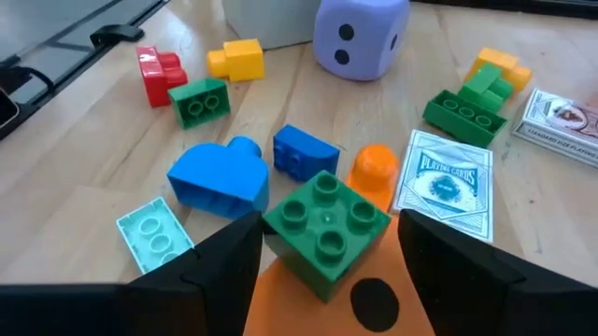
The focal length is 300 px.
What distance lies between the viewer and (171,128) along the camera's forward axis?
0.902 feet

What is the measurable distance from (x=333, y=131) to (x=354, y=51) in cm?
9.5

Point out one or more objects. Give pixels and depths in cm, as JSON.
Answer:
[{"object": "green four-stud block", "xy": [326, 224], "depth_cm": 10.0}, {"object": "orange die", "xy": [279, 299], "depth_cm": 10.5}]

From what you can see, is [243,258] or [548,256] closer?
[243,258]

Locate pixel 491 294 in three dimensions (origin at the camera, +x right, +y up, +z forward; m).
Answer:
(0.039, -0.025, 0.061)

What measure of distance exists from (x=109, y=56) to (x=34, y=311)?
1.316 ft

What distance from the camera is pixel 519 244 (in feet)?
0.693

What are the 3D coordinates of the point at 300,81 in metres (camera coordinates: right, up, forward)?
(0.000, 0.098, 0.335)

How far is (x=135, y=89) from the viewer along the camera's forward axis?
312 mm

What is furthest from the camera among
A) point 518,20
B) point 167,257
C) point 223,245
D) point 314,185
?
point 518,20

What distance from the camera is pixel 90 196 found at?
22.2 cm

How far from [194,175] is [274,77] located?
181mm

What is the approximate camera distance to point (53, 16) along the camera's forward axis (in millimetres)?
2273

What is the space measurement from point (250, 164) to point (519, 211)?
206 mm

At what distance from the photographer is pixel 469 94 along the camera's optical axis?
286mm

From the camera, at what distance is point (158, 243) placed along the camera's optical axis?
0.619 feet

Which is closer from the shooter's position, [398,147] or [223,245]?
[223,245]

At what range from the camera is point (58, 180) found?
9.06 inches
